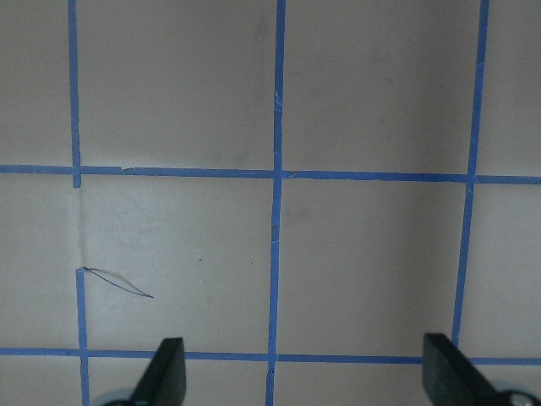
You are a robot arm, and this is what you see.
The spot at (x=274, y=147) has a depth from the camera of 48 cm.
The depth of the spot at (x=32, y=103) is 47 cm.
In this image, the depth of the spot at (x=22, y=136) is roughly 47 cm.
